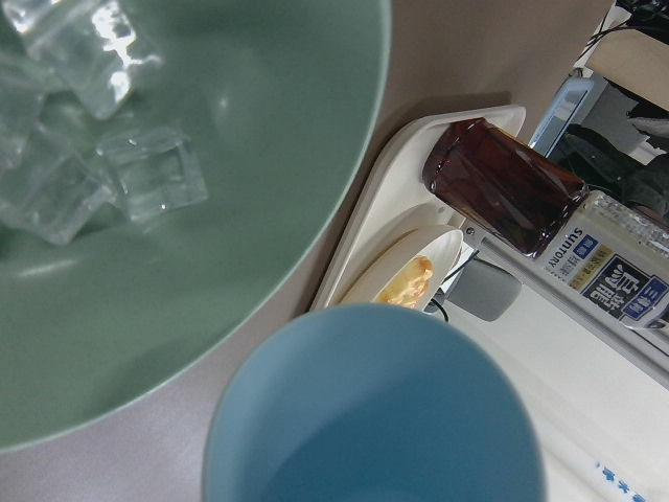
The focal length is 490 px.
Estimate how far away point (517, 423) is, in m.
0.143
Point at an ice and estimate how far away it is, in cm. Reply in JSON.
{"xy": [154, 167], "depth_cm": 15.4}
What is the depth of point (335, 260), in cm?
32.7
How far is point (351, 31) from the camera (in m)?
0.120
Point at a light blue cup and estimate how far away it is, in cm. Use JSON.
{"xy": [366, 403], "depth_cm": 15.9}
